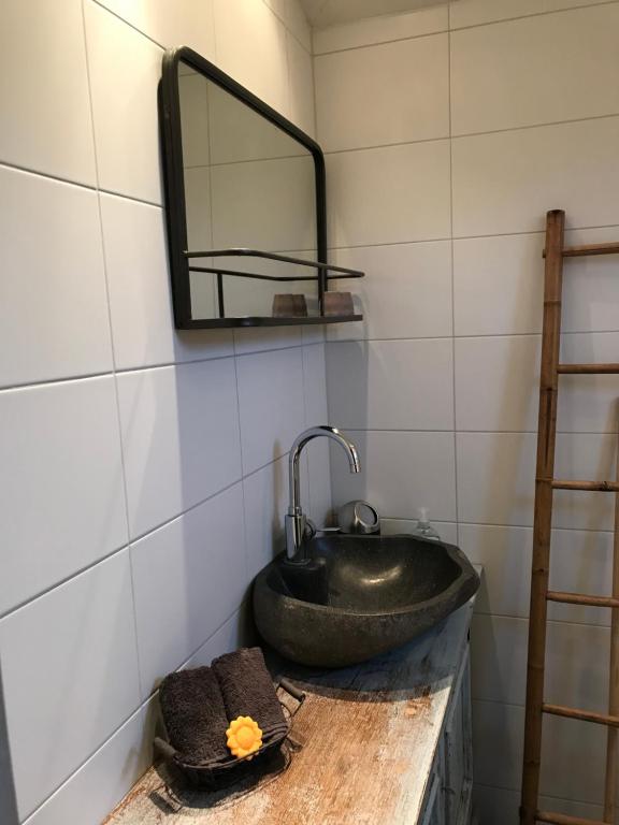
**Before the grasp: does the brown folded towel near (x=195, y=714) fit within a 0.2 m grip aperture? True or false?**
True

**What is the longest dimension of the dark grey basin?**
0.42 m or so.

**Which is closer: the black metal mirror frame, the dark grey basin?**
Should be the black metal mirror frame.

